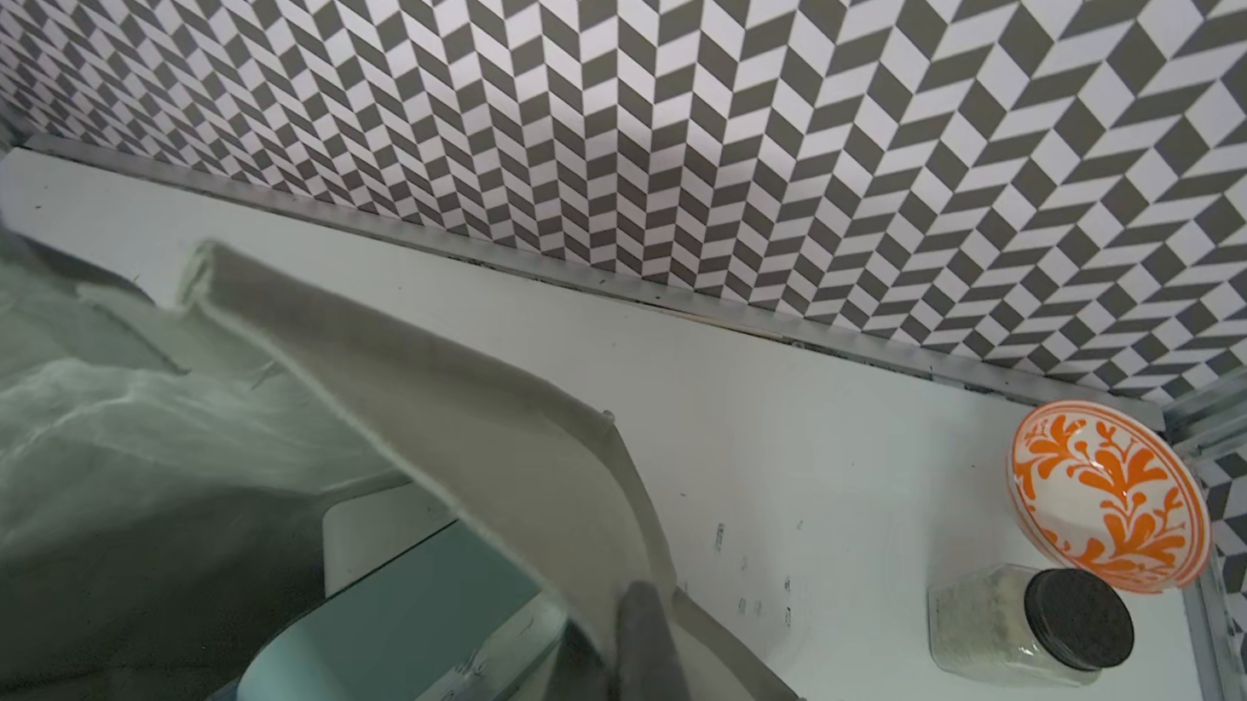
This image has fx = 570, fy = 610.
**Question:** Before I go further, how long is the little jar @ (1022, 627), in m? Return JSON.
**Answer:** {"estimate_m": 0.109}

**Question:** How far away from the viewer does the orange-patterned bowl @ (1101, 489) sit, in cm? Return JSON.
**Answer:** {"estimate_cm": 40.3}

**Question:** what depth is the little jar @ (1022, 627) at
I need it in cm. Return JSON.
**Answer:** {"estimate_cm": 29.5}

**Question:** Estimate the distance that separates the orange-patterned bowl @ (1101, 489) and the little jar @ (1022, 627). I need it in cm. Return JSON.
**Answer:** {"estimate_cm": 18.2}

